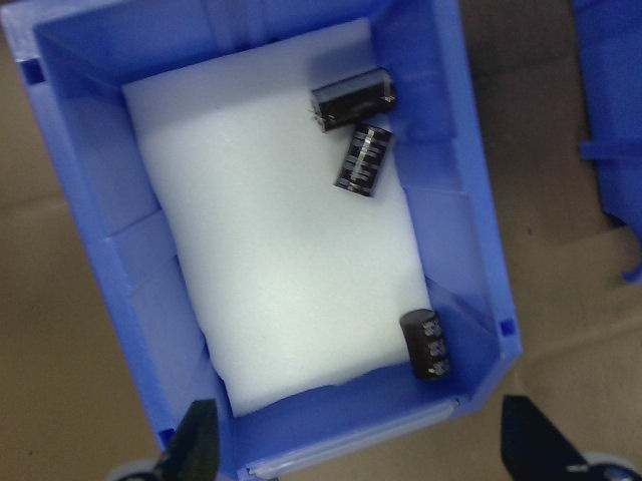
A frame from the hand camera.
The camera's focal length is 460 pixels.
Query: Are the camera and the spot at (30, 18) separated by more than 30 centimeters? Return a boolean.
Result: False
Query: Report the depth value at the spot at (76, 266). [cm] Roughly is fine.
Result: Roughly 36 centimeters.
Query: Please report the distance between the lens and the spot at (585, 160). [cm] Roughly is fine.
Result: Roughly 40 centimeters.
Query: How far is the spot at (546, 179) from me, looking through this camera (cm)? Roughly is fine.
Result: Roughly 40 centimeters.
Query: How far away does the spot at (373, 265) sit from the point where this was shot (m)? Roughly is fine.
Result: Roughly 0.37 meters.
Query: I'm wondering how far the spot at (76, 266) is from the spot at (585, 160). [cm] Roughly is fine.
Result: Roughly 43 centimeters.
